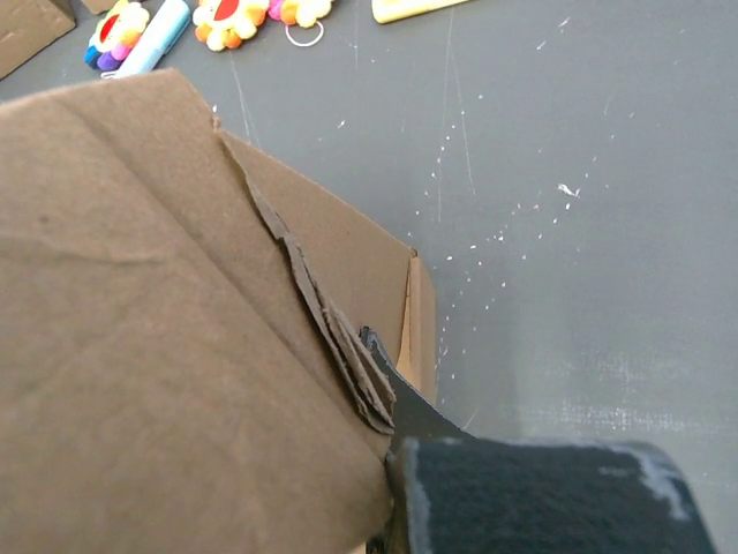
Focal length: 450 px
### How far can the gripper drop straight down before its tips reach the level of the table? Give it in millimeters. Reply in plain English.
The tips are 132 millimeters up.

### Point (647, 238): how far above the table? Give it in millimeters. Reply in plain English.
Its height is 0 millimeters.

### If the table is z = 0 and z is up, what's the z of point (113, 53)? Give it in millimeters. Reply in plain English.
Its height is 18 millimeters.

